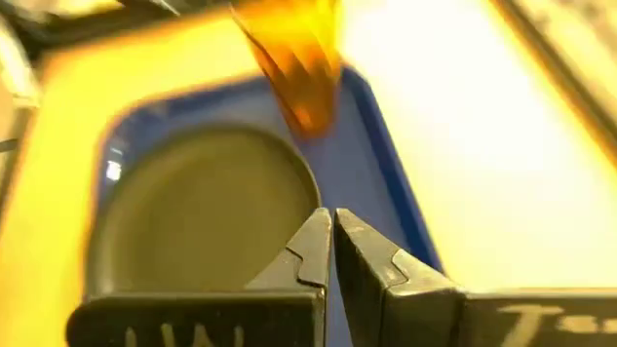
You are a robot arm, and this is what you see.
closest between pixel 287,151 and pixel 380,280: Pixel 380,280
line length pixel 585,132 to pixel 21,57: 83.2cm
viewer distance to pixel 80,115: 48.5cm
